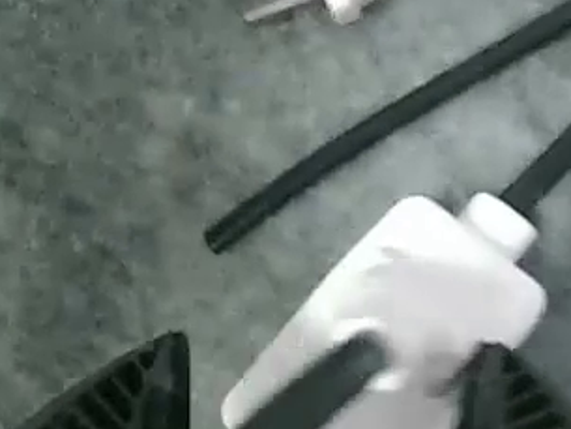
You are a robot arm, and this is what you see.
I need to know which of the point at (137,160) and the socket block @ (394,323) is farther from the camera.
The point at (137,160).

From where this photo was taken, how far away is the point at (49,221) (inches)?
6.4 inches.

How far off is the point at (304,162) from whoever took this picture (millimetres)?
153 millimetres.

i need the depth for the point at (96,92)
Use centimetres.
16.4 centimetres.

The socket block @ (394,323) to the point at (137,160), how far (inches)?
2.4 inches.

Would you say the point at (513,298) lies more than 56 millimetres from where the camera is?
Yes.

